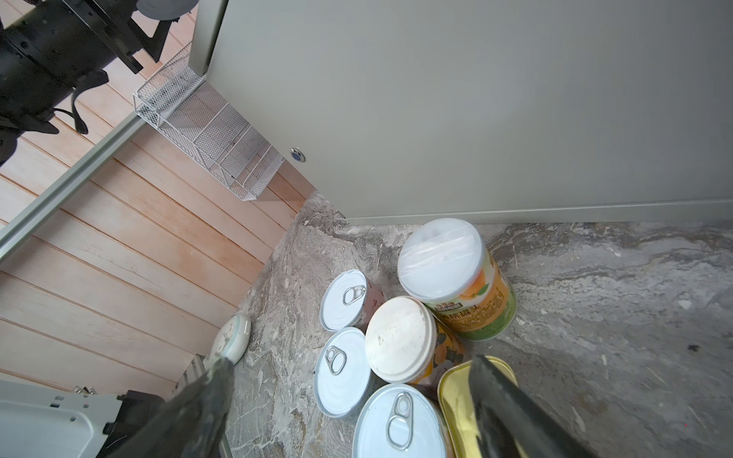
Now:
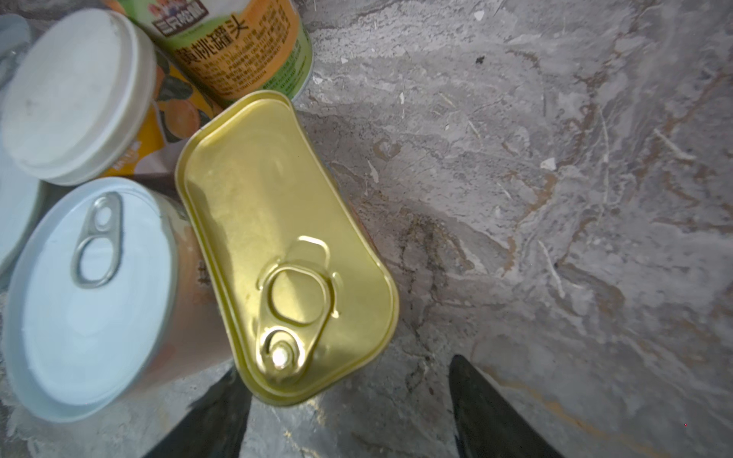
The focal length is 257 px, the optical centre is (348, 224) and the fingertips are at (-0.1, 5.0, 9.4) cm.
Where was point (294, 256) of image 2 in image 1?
out of view
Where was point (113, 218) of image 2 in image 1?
[407, 409]
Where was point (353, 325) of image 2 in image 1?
out of view
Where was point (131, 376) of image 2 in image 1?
out of view
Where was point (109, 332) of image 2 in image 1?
out of view
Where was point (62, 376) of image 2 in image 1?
out of view
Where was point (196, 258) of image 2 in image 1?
[452, 455]
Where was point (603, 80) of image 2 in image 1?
out of view
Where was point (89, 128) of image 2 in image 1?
[409, 365]
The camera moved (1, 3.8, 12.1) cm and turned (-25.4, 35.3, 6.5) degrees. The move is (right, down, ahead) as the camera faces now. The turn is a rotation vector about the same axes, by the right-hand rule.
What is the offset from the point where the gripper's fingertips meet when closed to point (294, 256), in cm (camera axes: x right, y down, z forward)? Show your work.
In image 1: out of view, so can't triangulate
Depth ~ 8.6 cm
Right of the camera = (x - centre x) * depth / focal length = (294 - 348) * 8.6 / 257 = -1.8 cm
Down from the camera = (y - centre y) * depth / focal length = (256 - 224) * 8.6 / 257 = 1.1 cm
From the fingertips = (right, down, depth) - fingertips = (-1.8, 1.1, 8.6) - (-0.1, 5.0, 9.4) = (-1.7, -3.9, -0.8) cm
Would closing now pinch that exact spot? no
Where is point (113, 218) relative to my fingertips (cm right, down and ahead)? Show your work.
In image 1: (407, 409)
Lens distortion: small
Without the rotation = (407, 409) rotated by (25.4, -35.3, -6.5) degrees = (256, 274)
Disparity in x = 256 - 113 = 143 px
Pixels from centre = 256 - 348 = -92 px
Depth = (focal length * move right - pixels from centre * move ahead) / disparity = (257 * 1 - (-92) * 12.1) / 143 = (257 - (-1113.2)) / 143 = 1370.2 / 143 = 9.6 cm
Right of the camera = (x - centre x) * depth / focal length = (113 - 348) * 9.6 / 257 = -8.8 cm
Down from the camera = (y - centre y) * depth / focal length = (218 - 224) * 9.6 / 257 = -0.2 cm
From the fingertips = (right, down, depth) - fingertips = (-8.8, -0.2, 9.6) - (-0.1, 5.0, 9.4) = (-8.7, -5.2, 0.2) cm
Would closing now pinch that exact spot? no
